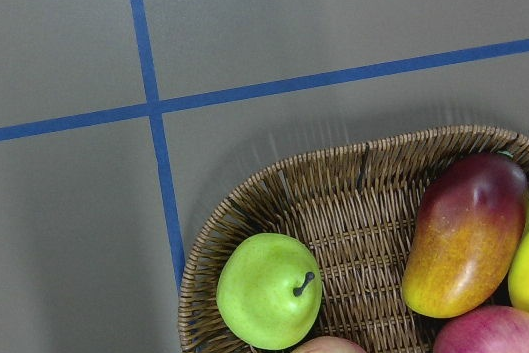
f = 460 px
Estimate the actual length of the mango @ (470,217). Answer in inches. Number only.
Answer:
4.5
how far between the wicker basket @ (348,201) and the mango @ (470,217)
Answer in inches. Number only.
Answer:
3.4
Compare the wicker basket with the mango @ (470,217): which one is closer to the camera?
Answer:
mango
